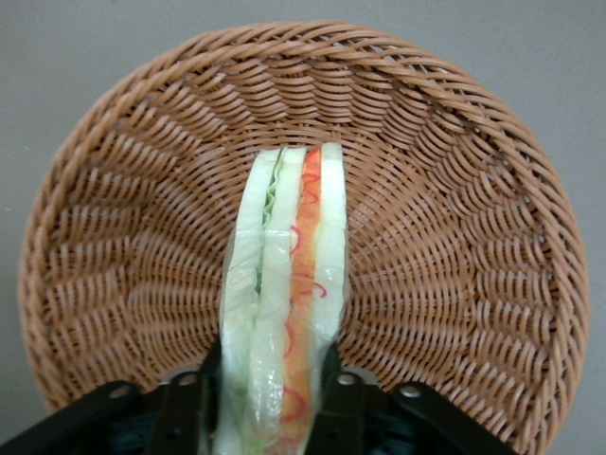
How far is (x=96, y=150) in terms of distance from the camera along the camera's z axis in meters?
0.19

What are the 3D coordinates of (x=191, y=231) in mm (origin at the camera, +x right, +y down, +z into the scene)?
(-72, 0, 231)

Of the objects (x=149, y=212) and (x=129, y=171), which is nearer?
(x=129, y=171)

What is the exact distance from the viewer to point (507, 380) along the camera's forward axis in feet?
0.66

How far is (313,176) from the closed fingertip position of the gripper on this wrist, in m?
0.08

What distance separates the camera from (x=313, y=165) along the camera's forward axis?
0.18m

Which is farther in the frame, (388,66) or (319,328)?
(388,66)

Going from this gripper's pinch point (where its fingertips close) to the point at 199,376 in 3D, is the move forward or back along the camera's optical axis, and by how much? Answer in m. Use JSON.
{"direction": "back", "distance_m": 0.044}

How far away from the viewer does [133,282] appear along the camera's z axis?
239 mm

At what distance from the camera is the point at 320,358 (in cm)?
13.6

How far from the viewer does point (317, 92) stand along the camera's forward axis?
19.6cm

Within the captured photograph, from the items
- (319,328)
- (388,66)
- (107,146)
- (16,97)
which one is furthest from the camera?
(16,97)

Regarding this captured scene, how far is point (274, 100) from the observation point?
204mm

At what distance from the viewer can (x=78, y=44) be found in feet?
0.76

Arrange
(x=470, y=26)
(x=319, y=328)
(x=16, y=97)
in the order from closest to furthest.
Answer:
(x=319, y=328) → (x=470, y=26) → (x=16, y=97)

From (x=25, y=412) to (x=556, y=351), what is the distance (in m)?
0.35

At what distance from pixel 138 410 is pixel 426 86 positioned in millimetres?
170

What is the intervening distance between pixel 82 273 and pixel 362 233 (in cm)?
16.7

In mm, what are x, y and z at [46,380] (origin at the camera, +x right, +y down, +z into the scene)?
(-145, 83, 204)

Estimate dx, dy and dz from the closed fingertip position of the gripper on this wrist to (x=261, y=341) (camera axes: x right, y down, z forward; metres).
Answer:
(-0.004, -0.012, -0.029)

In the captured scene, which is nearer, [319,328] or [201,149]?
[319,328]

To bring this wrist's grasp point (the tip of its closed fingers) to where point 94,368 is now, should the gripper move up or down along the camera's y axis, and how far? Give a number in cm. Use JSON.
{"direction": "down", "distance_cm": 3.0}

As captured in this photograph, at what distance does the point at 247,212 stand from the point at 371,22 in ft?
0.48

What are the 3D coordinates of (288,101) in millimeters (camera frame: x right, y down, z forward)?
(-10, -73, 204)

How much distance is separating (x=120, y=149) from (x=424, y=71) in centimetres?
15.9

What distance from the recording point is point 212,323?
0.24 meters

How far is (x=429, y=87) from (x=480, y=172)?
2.08 inches
